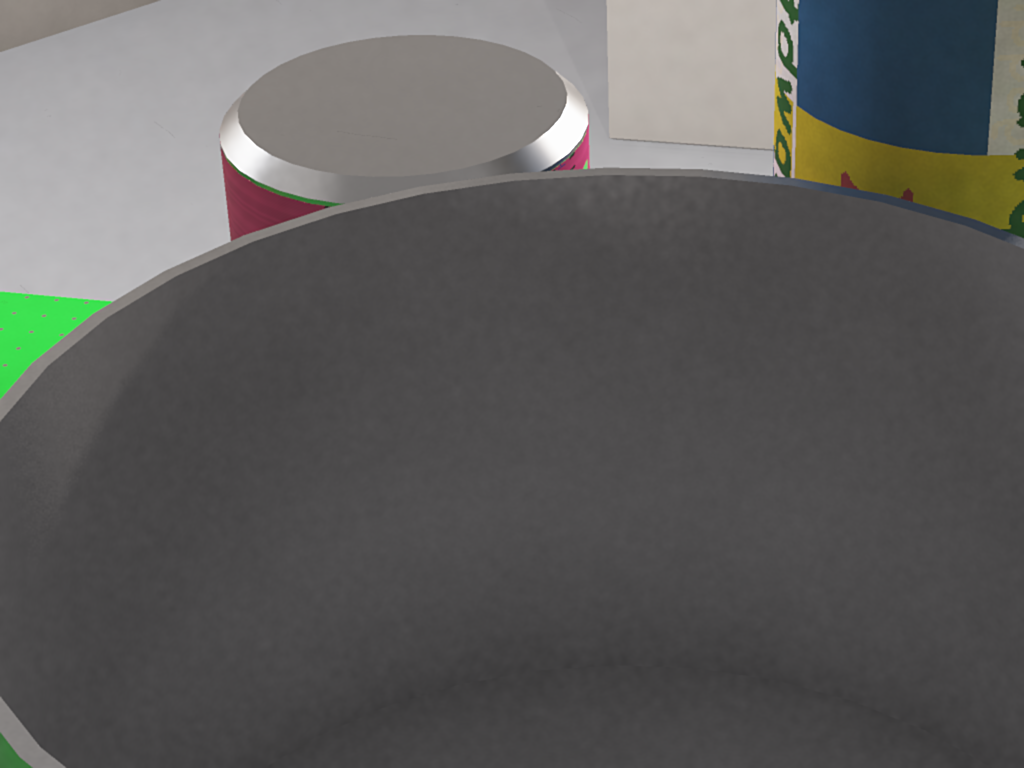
point (597, 154) camera distance - 110 inches
estimated depth of point (862, 495) - 19 inches
viewer distance to point (977, 406) - 17 inches
deeper of point (537, 153) and point (768, 3) - point (768, 3)
camera-to-point (85, 21) distance - 125 inches
